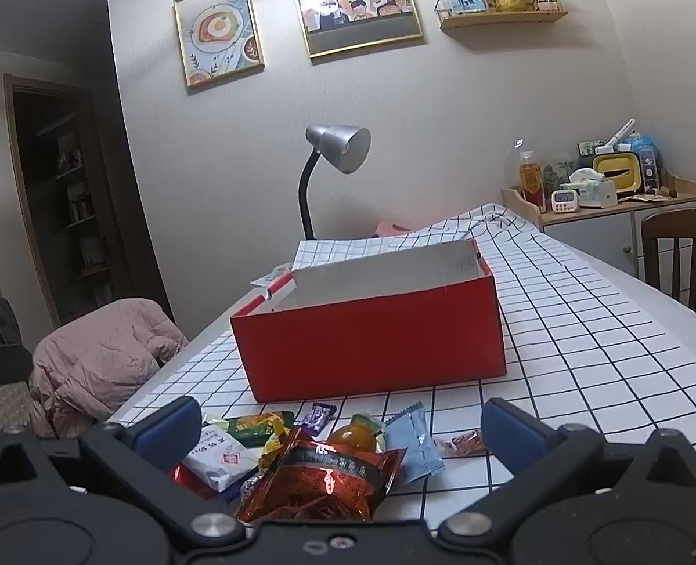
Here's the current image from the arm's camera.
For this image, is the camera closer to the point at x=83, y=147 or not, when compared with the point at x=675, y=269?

no

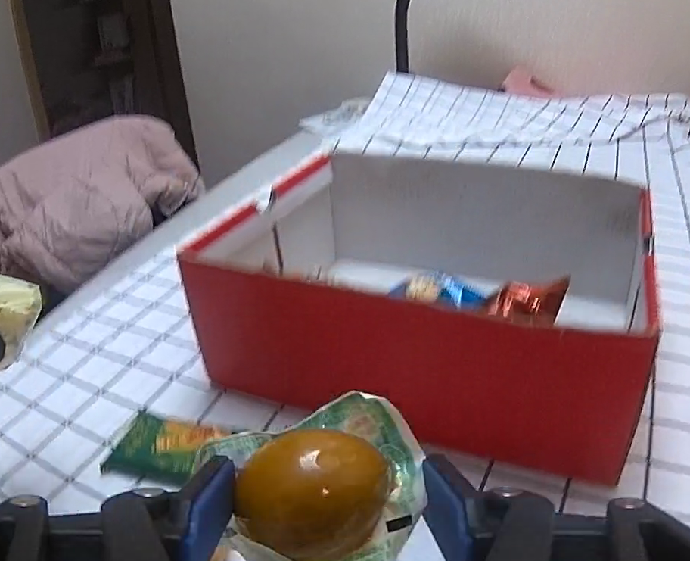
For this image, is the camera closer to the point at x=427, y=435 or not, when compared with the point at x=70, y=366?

yes

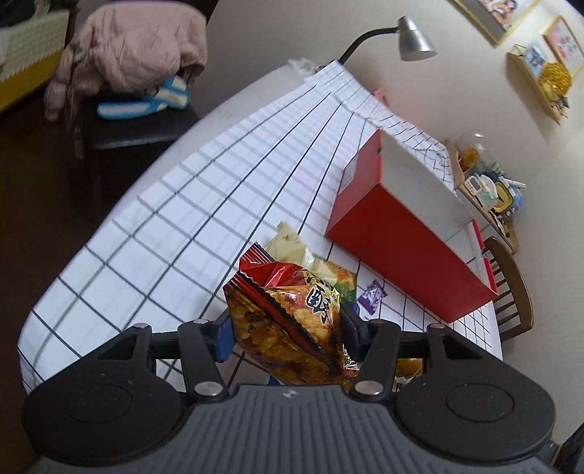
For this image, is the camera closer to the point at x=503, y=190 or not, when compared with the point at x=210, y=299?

no

